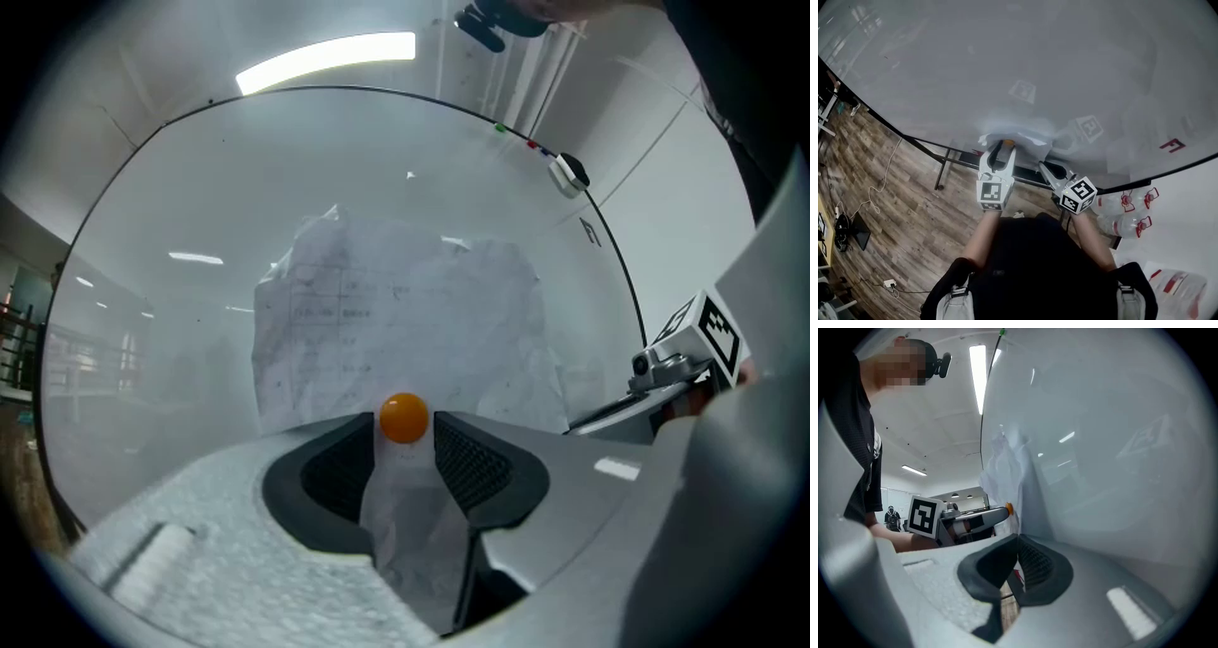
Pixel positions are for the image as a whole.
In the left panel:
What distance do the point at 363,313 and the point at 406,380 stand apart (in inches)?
1.99

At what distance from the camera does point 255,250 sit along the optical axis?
122 mm

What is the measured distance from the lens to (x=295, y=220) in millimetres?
136

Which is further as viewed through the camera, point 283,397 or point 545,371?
point 545,371

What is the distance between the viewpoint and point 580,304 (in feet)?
0.62

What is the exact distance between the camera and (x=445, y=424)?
7.9 centimetres

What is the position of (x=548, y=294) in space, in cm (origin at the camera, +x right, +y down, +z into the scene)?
(15.4, -3.0, 17.6)

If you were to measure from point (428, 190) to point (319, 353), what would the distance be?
190mm

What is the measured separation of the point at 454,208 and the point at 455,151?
146mm

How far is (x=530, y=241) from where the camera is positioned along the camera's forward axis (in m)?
0.20

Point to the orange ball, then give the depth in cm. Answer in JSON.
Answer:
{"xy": [405, 418], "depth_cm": 10.4}

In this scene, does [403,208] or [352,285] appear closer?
[352,285]

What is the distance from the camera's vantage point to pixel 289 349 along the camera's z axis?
0.318ft

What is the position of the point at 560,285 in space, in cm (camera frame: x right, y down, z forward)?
(18.5, -4.3, 18.7)

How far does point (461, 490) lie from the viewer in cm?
6.2

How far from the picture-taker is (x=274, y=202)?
0.14 m

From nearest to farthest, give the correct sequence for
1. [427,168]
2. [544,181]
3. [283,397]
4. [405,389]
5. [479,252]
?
[283,397] → [405,389] → [479,252] → [427,168] → [544,181]

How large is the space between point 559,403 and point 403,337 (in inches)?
5.17
